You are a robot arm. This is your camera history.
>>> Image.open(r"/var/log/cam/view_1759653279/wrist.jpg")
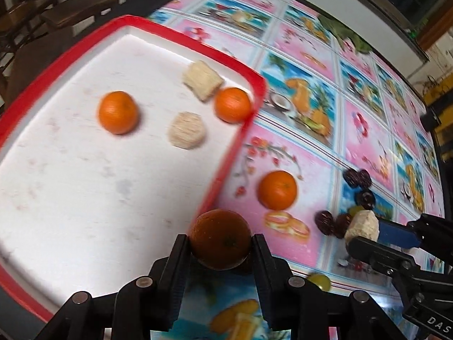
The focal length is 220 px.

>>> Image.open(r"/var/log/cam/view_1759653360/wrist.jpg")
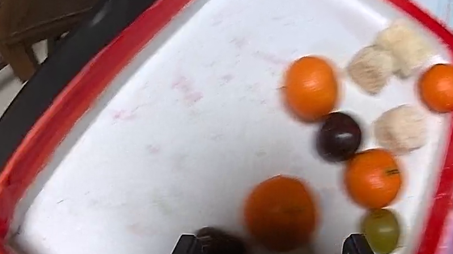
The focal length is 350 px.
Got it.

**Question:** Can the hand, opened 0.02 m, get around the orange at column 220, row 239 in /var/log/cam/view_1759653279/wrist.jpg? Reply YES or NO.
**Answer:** NO

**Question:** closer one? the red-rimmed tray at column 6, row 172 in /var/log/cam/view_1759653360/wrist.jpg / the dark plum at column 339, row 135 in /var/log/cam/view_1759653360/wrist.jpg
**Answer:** the red-rimmed tray

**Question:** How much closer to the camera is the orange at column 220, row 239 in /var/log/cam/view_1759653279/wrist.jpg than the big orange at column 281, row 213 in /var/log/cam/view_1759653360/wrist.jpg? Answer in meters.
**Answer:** 0.045 m

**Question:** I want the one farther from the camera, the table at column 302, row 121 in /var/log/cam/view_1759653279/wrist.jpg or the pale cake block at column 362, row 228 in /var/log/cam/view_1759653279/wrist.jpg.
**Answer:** the table

